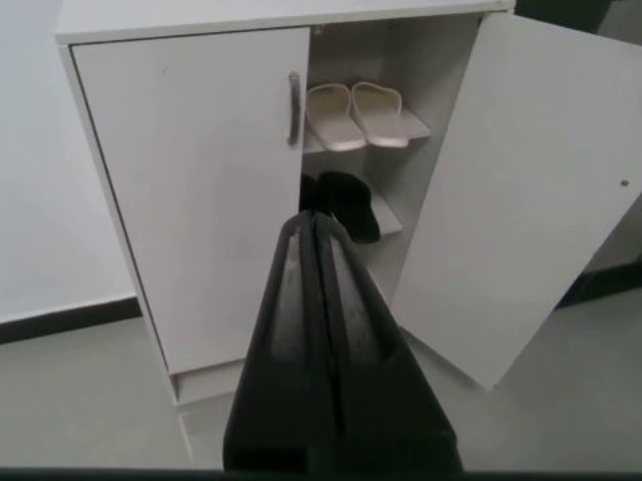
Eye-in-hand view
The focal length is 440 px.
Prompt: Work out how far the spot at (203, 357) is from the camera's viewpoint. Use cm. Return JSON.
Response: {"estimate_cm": 74.5}

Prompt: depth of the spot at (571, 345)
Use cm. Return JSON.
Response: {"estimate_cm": 107.5}

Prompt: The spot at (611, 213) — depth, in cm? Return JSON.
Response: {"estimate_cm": 52.1}

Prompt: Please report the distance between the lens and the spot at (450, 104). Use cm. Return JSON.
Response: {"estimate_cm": 61.4}

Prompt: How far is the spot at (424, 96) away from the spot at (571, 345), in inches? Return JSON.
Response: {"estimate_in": 29.4}

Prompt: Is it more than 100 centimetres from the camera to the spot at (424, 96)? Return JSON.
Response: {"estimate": false}

